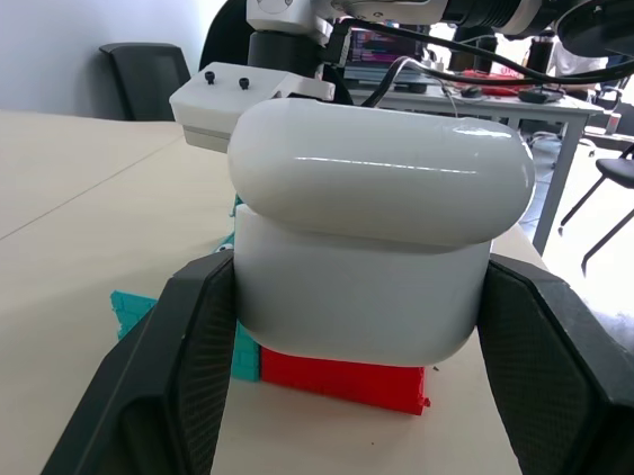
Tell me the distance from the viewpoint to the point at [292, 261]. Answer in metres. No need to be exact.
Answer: 0.08 metres.
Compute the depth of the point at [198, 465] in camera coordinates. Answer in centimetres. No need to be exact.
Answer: 7 centimetres.
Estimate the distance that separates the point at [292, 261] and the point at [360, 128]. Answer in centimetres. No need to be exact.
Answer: 3 centimetres.
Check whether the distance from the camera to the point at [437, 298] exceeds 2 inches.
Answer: Yes.
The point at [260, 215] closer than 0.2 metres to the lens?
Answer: Yes.
